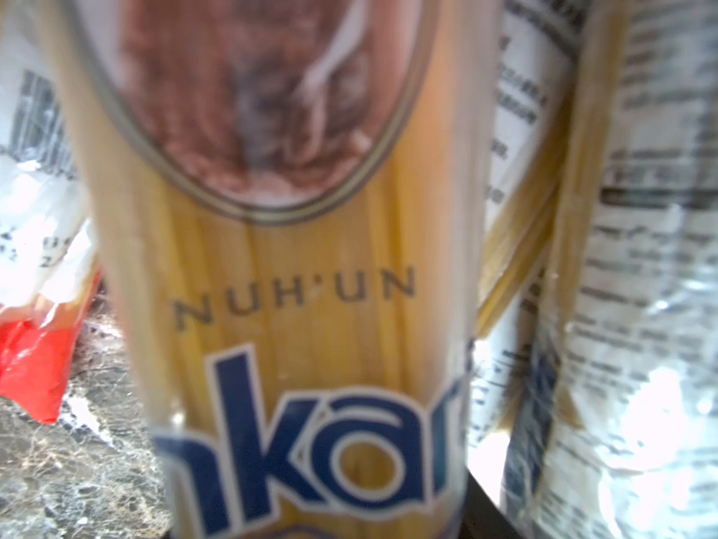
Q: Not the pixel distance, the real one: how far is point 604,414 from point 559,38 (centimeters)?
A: 7.4
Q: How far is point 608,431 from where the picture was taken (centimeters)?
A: 6.8
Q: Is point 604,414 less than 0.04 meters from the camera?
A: Nope.
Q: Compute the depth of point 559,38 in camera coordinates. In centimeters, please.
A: 6.5
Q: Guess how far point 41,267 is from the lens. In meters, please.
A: 0.082
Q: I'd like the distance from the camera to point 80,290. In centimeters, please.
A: 9.2
